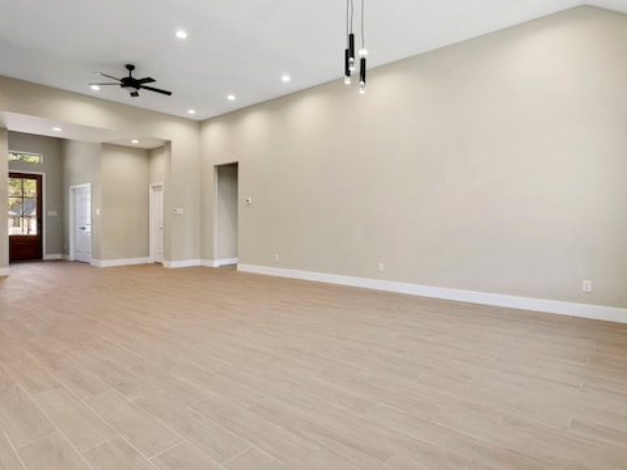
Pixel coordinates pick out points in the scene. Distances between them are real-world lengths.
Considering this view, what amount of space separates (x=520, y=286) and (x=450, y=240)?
995mm

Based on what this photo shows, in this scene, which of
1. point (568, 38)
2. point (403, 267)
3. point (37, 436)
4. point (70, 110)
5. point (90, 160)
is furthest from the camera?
point (90, 160)

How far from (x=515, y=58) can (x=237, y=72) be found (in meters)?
4.12

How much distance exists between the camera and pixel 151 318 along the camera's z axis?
4.13 metres

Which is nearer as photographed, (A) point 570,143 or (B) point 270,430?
(B) point 270,430

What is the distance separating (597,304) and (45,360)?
536 cm

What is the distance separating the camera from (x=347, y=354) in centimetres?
304

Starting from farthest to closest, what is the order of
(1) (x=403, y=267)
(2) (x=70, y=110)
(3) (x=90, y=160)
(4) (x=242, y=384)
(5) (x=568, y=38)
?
(3) (x=90, y=160) > (2) (x=70, y=110) > (1) (x=403, y=267) > (5) (x=568, y=38) > (4) (x=242, y=384)

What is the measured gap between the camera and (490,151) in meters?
4.58

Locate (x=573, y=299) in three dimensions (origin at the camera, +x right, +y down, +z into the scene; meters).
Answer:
(2.96, 0.72, 4.09)

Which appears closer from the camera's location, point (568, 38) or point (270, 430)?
point (270, 430)

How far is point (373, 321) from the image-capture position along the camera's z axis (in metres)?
3.99

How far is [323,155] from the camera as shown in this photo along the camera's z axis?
635 centimetres

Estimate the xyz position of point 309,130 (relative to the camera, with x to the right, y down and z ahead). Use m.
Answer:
(-0.07, -1.95, 6.57)

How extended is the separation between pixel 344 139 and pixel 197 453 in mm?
5175

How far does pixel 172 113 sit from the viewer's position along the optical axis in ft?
26.8

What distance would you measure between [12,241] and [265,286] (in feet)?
25.6

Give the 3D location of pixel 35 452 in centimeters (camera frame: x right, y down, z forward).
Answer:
(-132, 103, 175)

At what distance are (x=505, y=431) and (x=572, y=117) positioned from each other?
3.70 meters

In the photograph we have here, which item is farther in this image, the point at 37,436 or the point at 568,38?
the point at 568,38

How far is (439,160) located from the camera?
4.99 metres

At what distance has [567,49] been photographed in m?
4.01

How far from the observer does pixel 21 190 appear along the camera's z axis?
9455 mm
